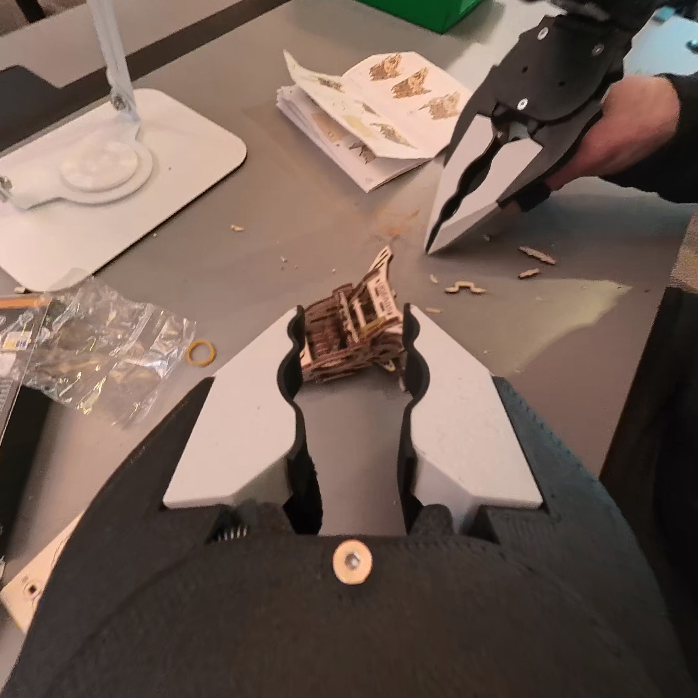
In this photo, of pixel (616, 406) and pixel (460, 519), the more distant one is pixel (616, 406).
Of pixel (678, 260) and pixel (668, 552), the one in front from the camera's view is pixel (668, 552).
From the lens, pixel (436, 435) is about 0.07 m away.
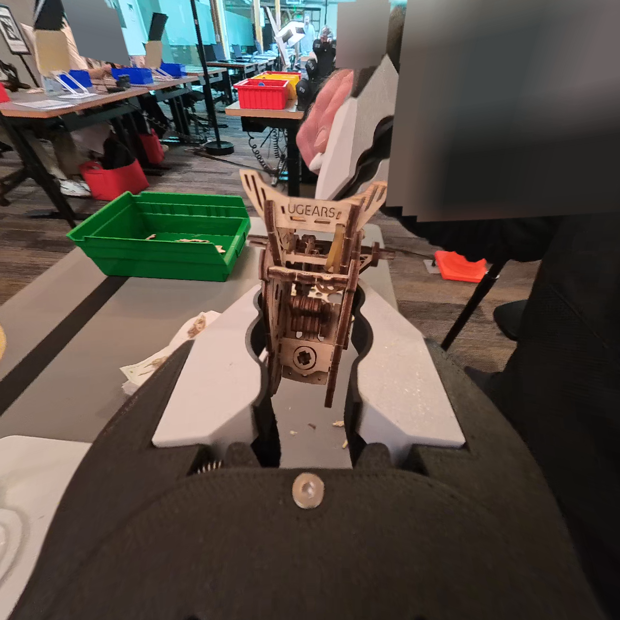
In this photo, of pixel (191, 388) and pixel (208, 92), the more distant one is pixel (208, 92).
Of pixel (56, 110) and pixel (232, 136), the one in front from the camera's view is pixel (56, 110).
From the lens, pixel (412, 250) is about 1.90 m away.
